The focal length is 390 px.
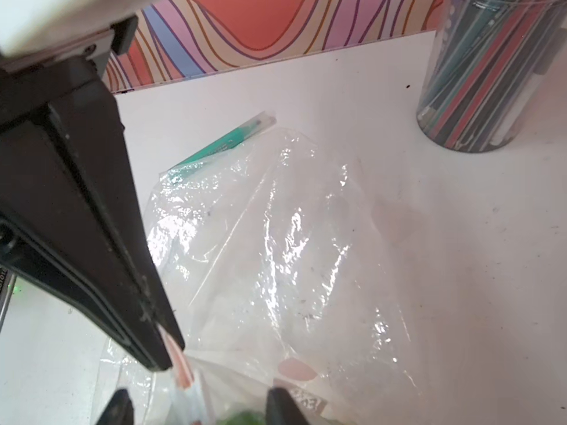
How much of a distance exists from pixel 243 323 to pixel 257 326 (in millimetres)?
12

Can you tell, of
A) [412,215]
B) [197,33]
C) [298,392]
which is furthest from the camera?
[197,33]

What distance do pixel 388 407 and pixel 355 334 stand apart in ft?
0.159

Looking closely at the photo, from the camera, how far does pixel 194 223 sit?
15.08 inches

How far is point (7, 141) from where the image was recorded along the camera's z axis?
0.282 feet

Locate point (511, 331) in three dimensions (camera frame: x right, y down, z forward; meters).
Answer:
(0.156, 0.077, 0.326)

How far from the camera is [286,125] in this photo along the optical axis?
0.439 metres

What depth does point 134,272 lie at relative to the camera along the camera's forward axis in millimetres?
112

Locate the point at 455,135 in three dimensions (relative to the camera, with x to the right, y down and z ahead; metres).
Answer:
(0.151, -0.067, 0.396)

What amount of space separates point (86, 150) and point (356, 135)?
350 mm

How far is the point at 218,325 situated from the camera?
333 mm

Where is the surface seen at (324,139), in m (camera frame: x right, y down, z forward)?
(0.038, -0.072, 0.424)

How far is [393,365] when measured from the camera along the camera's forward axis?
31.6cm

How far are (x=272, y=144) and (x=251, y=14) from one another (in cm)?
18.6

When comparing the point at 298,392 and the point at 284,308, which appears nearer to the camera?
the point at 298,392

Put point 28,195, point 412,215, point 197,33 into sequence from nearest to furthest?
point 28,195 → point 412,215 → point 197,33

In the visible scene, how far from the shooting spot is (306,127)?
1.423ft

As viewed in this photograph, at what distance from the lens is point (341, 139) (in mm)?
422

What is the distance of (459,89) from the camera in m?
0.364

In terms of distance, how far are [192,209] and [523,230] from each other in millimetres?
282

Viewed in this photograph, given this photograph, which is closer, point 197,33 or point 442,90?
point 442,90

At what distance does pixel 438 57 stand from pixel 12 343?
17.87 inches

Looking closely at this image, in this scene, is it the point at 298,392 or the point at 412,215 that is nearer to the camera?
the point at 298,392
